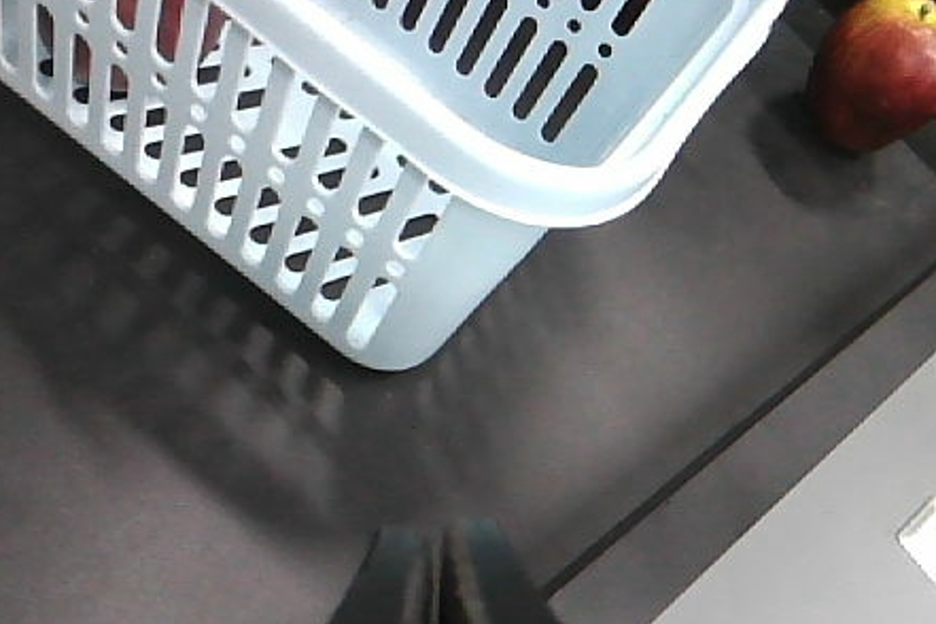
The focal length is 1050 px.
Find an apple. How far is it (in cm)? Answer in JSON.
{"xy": [890, 68], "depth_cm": 53.1}
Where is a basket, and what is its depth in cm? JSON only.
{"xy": [374, 79], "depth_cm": 26.5}
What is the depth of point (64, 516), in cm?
32.7
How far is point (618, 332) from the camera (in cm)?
45.4
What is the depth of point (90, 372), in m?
0.356
